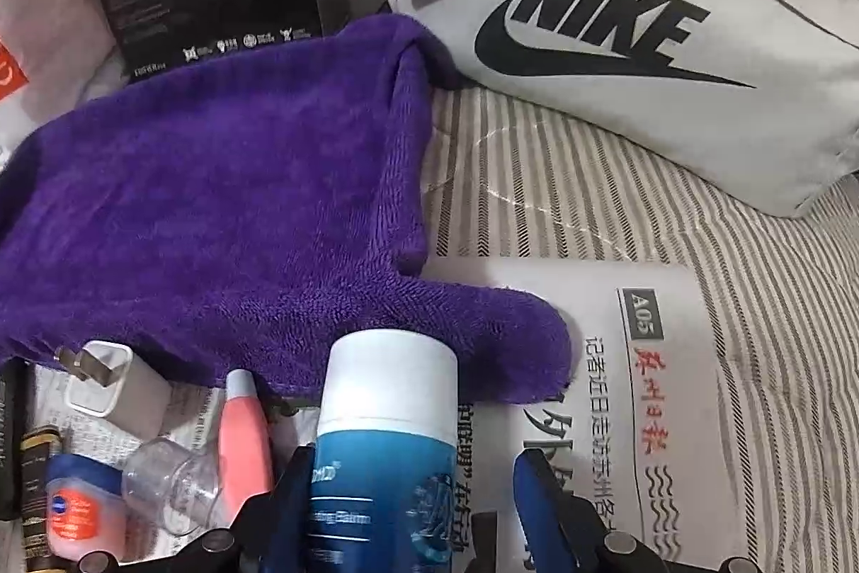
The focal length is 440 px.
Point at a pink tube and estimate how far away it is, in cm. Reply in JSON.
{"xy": [243, 439], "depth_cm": 12.0}
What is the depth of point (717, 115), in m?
0.15
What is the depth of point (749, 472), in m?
0.11
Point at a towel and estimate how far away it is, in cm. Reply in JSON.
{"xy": [197, 218], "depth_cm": 18.3}
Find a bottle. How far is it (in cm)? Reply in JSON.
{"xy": [382, 473], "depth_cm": 9.1}
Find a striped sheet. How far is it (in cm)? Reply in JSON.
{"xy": [765, 289], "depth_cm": 15.4}
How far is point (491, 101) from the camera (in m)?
0.23
